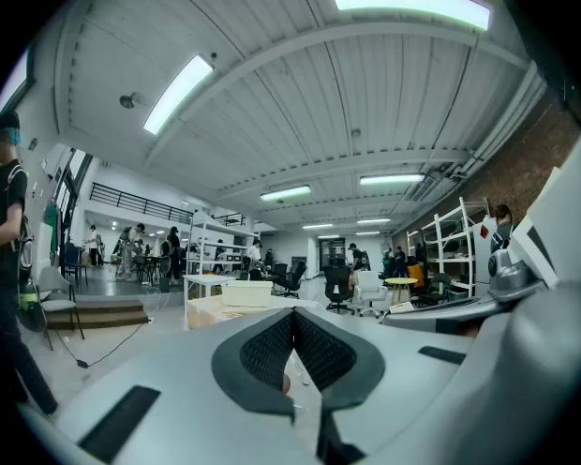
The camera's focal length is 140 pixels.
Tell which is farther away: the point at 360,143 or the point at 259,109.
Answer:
the point at 360,143
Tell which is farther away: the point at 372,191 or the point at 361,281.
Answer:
the point at 372,191
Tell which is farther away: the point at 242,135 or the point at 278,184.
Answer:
the point at 278,184
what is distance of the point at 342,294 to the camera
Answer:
2.45 metres
